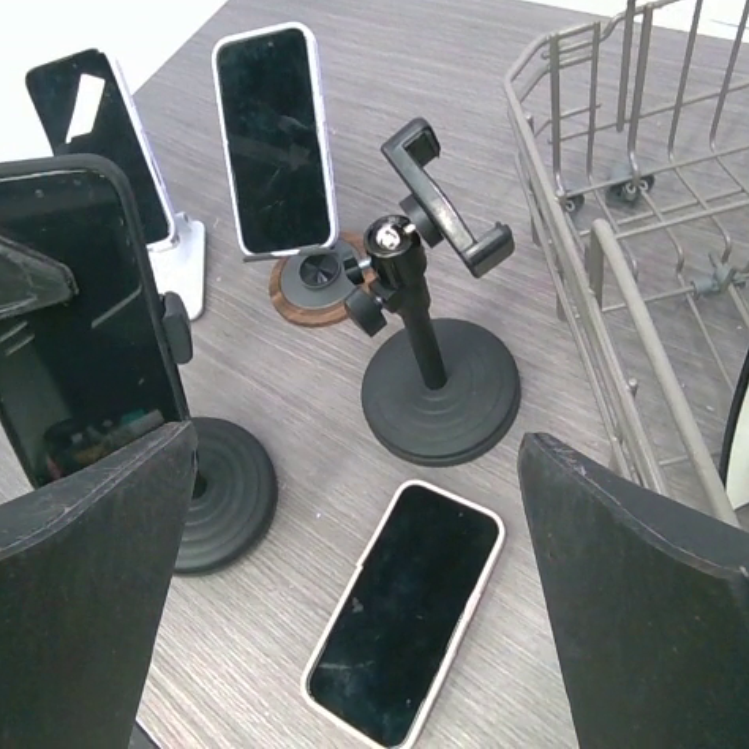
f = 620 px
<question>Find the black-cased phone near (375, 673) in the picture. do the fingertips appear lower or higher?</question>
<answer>Higher.</answer>
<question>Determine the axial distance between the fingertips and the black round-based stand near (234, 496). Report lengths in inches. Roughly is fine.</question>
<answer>5 inches.</answer>
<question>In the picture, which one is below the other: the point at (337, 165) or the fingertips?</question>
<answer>The fingertips.</answer>
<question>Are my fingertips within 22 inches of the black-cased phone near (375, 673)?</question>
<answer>Yes.</answer>
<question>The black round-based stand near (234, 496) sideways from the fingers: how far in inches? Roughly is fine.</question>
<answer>3 inches to the left.</answer>
